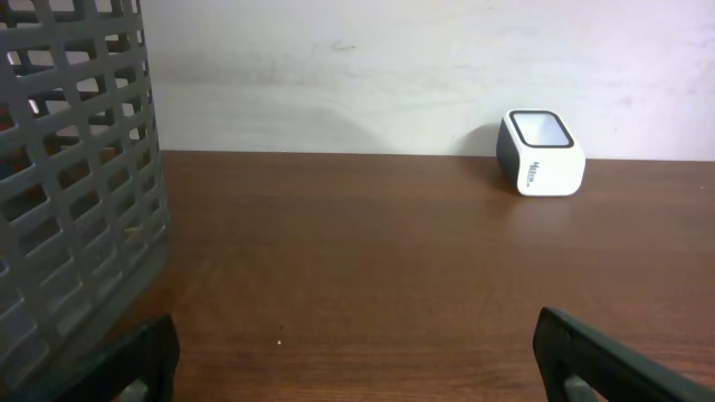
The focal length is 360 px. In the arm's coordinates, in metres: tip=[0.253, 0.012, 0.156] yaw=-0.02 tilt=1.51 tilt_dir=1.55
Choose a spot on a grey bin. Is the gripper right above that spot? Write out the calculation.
Grey bin: at (83, 190)
Going straight down, the gripper lands: below the image
Offset right in the image ≈ -0.178 m
Offset up in the image ≈ 0.137 m
Image right, in the arm's axes = (cos(yaw), sin(yaw)) = (cos(-0.02), sin(-0.02)) = (1.000, -0.020)
Image up, in the arm's axes = (-sin(yaw), cos(yaw)) = (0.020, 1.000)
Move = offset right · image right + offset up · image up = -0.178 · (1.000, -0.020) + 0.137 · (0.020, 1.000) = (-0.175, 0.141) m
Goal = tip + move = (0.253, 0.012) + (-0.175, 0.141) = (0.078, 0.153) m
Distance to move = √((-0.175)² + 0.141²) = 0.225 m
Lined up (within 0.02 m)? 0.225 ≥ 0.02, so no
